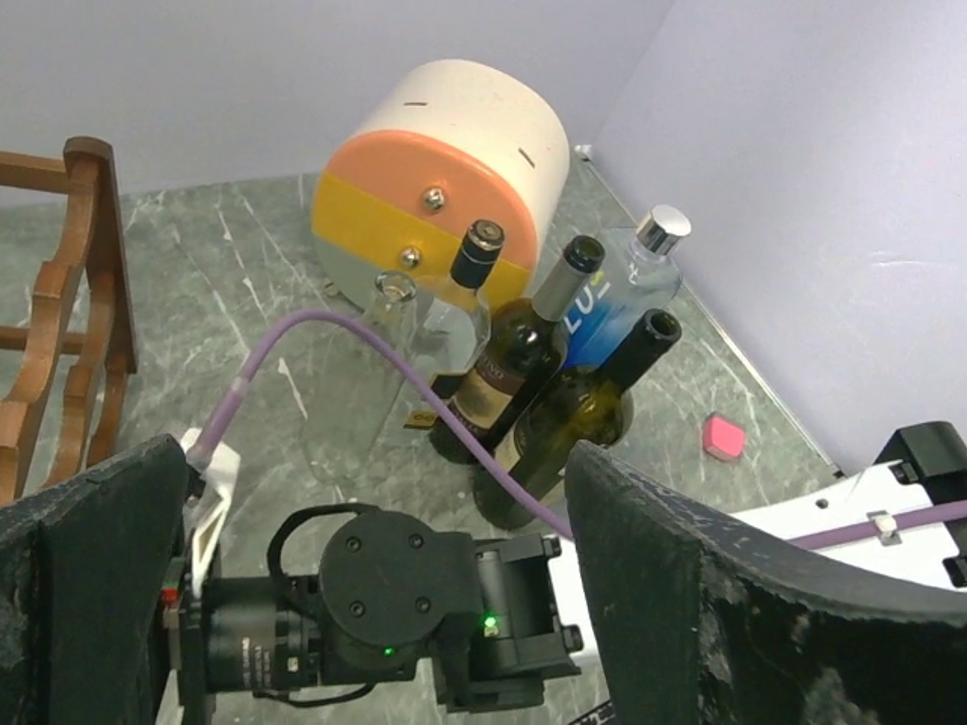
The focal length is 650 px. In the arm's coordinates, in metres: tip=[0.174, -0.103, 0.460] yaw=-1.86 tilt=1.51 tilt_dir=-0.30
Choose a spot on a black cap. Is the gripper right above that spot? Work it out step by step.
Black cap: at (586, 252)
Spot straight below the gripper: (235, 715)
Offset right in the image ≈ 0.186 m
Offset up in the image ≈ 0.268 m
Image right, in the arm's axes = (cos(yaw), sin(yaw)) = (cos(-1.86), sin(-1.86)) = (-0.285, -0.958)
Image up, in the arm's axes = (-sin(yaw), cos(yaw)) = (0.958, -0.285)
Move = offset right · image right + offset up · image up = 0.186 · (-0.285, -0.958) + 0.268 · (0.958, -0.285) = (0.204, -0.255) m
New position = tip + move = (0.174, -0.103) + (0.204, -0.255) = (0.378, -0.358) m
Distance to move = √(0.204² + (-0.255)²) = 0.327 m
Lined up (within 0.02 m)? 0.327 ≥ 0.02, so no
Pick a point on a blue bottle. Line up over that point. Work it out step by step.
Blue bottle: at (635, 283)
Spot straight below the gripper: (235, 715)
Offset right in the image ≈ 0.239 m
Offset up in the image ≈ 0.273 m
Image right, in the arm's axes = (cos(yaw), sin(yaw)) = (cos(-1.86), sin(-1.86)) = (-0.285, -0.958)
Image up, in the arm's axes = (-sin(yaw), cos(yaw)) = (0.958, -0.285)
Move = offset right · image right + offset up · image up = 0.239 · (-0.285, -0.958) + 0.273 · (0.958, -0.285) = (0.193, -0.307) m
New position = tip + move = (0.174, -0.103) + (0.193, -0.307) = (0.367, -0.410) m
Distance to move = √(0.193² + (-0.307)²) = 0.363 m
Lined up to begin with (within 0.02 m)? 0.363 ≥ 0.02, so no
